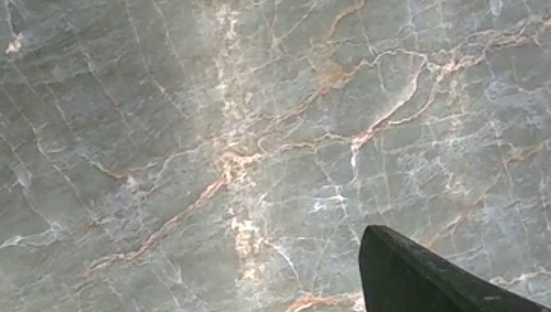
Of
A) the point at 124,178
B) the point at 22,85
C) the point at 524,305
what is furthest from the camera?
the point at 124,178

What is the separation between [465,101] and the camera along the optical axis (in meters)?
0.255

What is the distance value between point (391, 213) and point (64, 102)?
129 millimetres

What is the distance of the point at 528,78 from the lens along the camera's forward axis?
26.2 centimetres

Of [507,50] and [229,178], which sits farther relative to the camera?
[507,50]

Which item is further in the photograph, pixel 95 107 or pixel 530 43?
pixel 530 43

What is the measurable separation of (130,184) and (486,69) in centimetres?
13.6

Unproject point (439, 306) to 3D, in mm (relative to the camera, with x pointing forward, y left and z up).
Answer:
(110, -26, -24)

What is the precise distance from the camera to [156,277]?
232 millimetres

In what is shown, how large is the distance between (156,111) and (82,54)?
0.030 m

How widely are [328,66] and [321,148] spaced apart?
0.097ft

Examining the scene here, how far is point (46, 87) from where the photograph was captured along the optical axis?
0.200 metres

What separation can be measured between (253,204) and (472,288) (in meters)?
0.132

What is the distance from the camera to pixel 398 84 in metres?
0.243

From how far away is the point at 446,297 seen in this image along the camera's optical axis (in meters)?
0.108

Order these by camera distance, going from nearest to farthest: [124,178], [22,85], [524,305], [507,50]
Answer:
[524,305]
[22,85]
[124,178]
[507,50]

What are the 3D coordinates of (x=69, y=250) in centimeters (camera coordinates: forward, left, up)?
(21.8, 7.1, -3.2)

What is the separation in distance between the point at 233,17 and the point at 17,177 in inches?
3.45

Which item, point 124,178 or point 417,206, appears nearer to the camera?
point 124,178

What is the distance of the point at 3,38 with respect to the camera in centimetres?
19.2

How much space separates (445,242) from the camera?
27.1cm

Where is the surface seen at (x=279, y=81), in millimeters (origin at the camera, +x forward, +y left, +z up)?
(227, -1, 25)

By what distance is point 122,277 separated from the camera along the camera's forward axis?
22.7 centimetres
